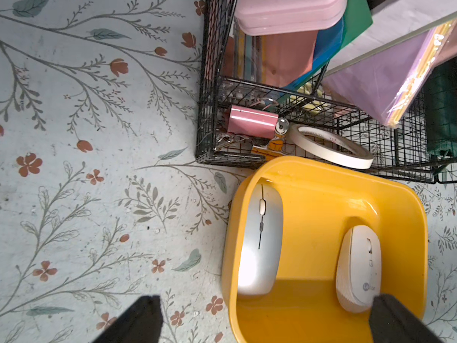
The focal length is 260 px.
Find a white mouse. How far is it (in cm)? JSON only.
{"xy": [360, 255], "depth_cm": 30.9}
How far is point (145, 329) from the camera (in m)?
0.085
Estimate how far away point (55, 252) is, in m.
0.208
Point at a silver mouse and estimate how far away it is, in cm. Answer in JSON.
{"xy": [263, 224], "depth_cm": 25.3}
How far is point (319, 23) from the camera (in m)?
0.190
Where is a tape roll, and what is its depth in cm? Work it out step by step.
Position in the image: (360, 159)
Edges: (288, 130), (372, 163)
Apparent size = √((372 - 288)² + (163 - 130)²) = 90 px
Real size ≈ 8.8 cm
Depth = focal length × real size / apparent size = 260 × 8.8 / 90 = 25.4 cm
